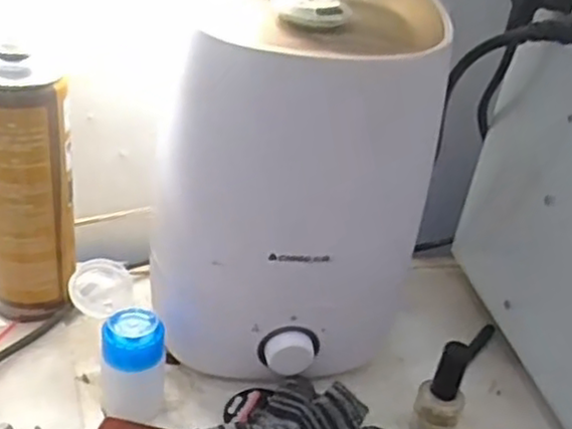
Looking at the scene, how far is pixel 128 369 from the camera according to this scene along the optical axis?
465 millimetres

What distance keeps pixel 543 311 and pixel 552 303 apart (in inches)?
0.48

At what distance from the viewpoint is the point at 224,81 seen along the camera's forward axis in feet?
1.338

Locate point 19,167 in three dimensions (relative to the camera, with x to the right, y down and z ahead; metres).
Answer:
(-0.180, -0.032, 0.486)

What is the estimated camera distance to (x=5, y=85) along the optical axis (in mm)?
463

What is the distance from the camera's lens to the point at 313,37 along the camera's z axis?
431 mm

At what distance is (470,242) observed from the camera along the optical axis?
620mm

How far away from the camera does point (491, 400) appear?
1.821 ft

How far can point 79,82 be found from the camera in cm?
57.3

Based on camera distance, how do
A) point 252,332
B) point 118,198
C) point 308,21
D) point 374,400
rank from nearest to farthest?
point 308,21 → point 252,332 → point 374,400 → point 118,198

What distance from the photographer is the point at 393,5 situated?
47.8cm

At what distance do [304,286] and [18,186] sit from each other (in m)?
0.209

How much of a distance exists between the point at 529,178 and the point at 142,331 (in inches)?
11.75

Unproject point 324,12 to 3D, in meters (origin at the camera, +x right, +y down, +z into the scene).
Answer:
(0.022, -0.119, 0.434)

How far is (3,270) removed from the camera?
0.528m

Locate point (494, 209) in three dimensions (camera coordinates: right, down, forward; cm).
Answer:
(16.5, -0.4, 58.2)

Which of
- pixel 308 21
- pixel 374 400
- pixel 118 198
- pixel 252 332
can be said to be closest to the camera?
pixel 308 21

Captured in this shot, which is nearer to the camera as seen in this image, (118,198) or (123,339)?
(123,339)

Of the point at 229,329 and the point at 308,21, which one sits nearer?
the point at 308,21

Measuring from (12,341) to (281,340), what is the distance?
202 mm

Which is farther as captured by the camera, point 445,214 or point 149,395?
point 445,214

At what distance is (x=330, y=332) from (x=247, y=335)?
0.187 ft

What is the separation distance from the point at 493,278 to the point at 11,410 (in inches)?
14.77
